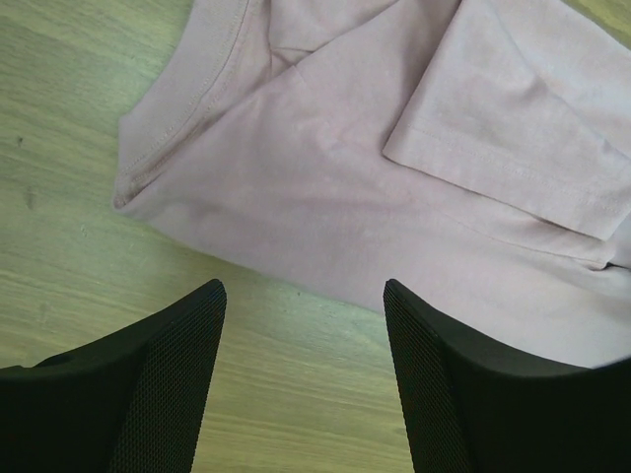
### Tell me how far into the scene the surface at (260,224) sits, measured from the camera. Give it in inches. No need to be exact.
Approximately 8 inches

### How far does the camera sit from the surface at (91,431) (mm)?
Approximately 63 millimeters

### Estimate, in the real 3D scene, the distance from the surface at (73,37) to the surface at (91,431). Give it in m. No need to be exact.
Approximately 0.18 meters

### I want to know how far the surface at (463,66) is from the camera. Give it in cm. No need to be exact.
Approximately 21 centimeters

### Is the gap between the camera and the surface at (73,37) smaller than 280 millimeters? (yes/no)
Yes

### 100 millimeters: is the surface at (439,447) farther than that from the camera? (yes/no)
No

